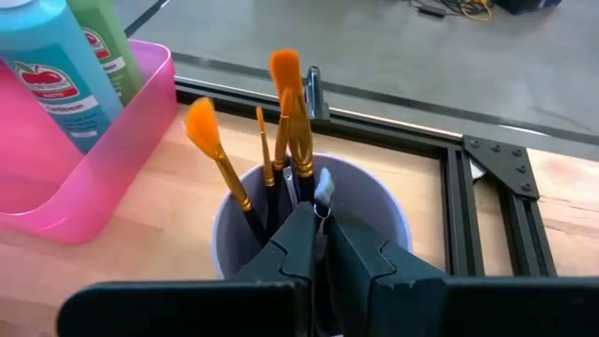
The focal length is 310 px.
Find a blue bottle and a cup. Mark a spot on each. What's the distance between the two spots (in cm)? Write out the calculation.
Blue bottle: pixel (47, 52), depth ~ 18.9 cm
Cup: pixel (362, 197), depth ~ 14.2 cm
Difference across the image ~ 20.6 cm
Depth difference = 18.9 - 14.2 = 4.7 cm
Straight-line distance = sqrt(difference across the image**2 + depth difference**2) = sqrt(20.6**2 + 4.7**2) = 21.1 cm
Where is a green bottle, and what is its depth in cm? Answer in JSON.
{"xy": [96, 17], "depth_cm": 22.5}
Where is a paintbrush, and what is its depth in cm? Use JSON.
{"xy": [285, 75], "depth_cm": 10.9}
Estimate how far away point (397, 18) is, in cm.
217.7
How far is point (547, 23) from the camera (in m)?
2.23
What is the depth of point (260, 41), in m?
1.92
